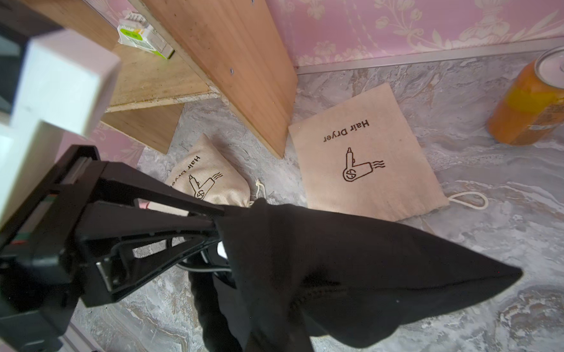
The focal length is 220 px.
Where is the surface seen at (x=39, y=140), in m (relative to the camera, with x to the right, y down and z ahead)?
(-0.101, -0.014, 0.086)

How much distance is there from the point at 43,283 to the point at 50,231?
2.1 cm

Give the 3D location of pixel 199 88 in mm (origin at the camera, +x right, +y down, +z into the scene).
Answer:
(-119, -118, 307)

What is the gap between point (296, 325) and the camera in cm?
7.1

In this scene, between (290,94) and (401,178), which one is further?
(290,94)

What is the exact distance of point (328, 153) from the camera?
0.433 metres

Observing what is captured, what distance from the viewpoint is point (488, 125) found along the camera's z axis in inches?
13.34

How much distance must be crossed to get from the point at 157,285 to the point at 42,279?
481 mm

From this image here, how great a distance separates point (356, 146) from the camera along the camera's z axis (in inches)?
16.39

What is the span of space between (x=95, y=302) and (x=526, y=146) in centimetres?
51.4

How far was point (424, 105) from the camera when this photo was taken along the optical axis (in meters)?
0.395

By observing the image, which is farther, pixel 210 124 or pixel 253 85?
pixel 210 124

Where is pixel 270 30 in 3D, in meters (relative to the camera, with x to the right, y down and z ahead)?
(-0.022, -0.249, 0.396)

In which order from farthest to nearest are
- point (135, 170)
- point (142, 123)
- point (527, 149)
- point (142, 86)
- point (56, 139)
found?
point (142, 123), point (142, 86), point (527, 149), point (135, 170), point (56, 139)

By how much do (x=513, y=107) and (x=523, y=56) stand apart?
0.163 m

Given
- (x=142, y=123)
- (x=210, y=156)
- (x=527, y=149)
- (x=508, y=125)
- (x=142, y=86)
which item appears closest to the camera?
(x=508, y=125)

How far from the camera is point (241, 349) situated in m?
0.242

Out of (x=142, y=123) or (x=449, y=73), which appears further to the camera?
(x=142, y=123)

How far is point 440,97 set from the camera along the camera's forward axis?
1.275 ft

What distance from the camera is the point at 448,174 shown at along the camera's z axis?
1.133 feet

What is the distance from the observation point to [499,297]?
28.1cm

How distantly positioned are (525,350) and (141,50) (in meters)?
0.730

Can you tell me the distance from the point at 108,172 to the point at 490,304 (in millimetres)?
431
